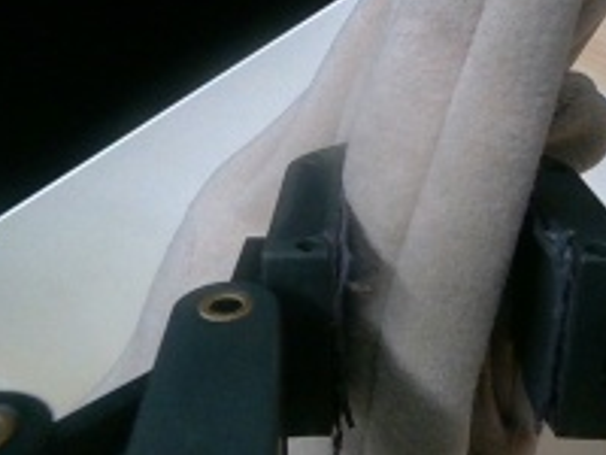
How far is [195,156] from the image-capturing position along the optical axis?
341mm

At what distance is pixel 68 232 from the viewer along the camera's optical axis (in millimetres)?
332

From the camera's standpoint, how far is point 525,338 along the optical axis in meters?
0.09

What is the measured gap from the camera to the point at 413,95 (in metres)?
0.08

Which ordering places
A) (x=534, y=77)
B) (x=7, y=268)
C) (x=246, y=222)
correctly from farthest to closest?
(x=7, y=268) → (x=246, y=222) → (x=534, y=77)

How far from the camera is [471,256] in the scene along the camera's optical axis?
0.08 m

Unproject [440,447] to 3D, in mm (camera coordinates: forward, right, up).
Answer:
(86, 18, -28)

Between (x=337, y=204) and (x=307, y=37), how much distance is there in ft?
0.87

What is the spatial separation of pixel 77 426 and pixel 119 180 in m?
0.27

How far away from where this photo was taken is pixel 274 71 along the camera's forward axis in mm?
335

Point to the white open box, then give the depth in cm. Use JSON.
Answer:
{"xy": [98, 219], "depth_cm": 33.6}

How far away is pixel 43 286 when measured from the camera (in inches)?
13.48

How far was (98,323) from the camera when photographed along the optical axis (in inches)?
14.57

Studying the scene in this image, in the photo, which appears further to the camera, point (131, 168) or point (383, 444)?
point (131, 168)

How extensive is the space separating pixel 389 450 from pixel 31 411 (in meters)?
0.04

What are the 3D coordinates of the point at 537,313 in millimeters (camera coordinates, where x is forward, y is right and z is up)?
(80, 29, -11)

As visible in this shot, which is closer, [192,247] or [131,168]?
[192,247]

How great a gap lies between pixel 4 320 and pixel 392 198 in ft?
1.01
